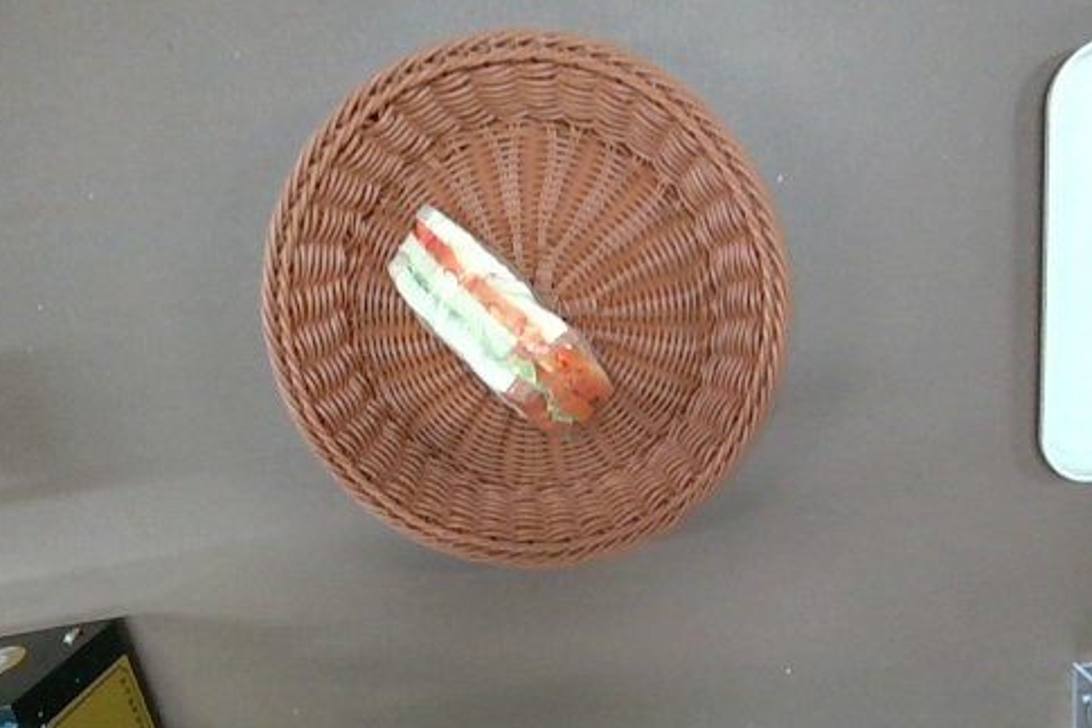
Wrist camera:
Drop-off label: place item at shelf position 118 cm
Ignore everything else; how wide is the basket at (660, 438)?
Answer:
About 29.1 centimeters, judging by the image.
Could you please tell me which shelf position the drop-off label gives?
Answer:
118 cm
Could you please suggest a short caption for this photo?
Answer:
Wrapped sandwich in a wicker basket
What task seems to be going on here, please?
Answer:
A wrapped sandwich seems to be being placed into or picked up from a round basket.
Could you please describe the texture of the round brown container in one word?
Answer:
Woven
